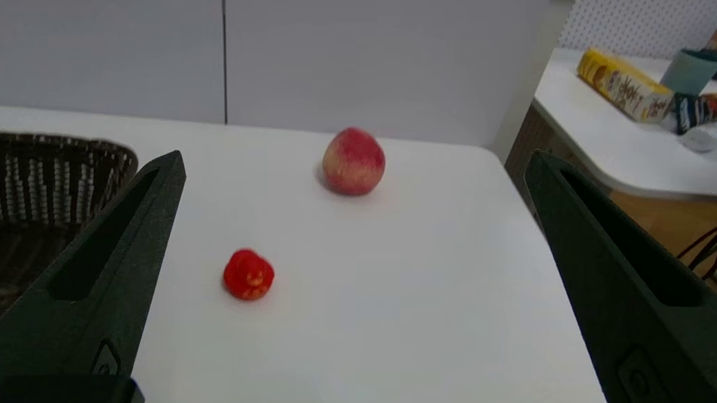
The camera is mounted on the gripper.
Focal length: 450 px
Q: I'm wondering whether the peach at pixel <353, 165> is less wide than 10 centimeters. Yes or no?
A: yes
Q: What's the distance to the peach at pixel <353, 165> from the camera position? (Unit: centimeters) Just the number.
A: 50.4
